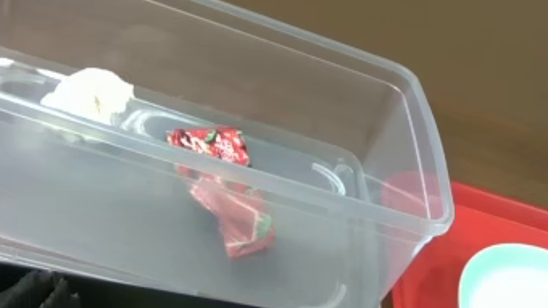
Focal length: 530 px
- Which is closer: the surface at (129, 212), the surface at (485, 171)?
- the surface at (129, 212)
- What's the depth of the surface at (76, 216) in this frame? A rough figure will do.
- 11 inches
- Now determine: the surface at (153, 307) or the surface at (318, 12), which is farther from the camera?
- the surface at (318, 12)
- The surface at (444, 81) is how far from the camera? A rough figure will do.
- 24 inches
